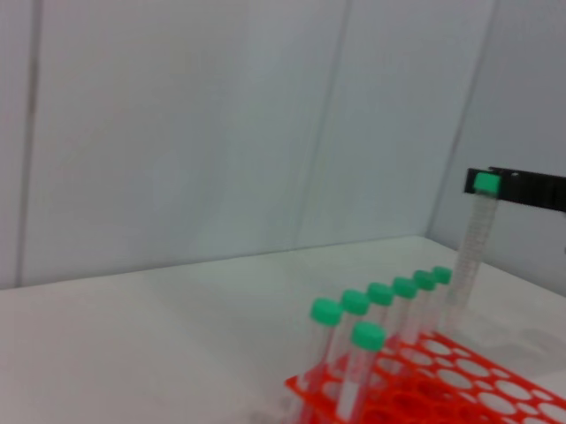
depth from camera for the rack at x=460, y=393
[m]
0.421
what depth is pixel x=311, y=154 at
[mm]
743
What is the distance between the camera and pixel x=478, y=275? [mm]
878
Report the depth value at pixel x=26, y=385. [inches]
15.9
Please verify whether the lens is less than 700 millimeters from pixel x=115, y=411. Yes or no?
yes
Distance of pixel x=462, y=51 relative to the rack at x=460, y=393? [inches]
25.1
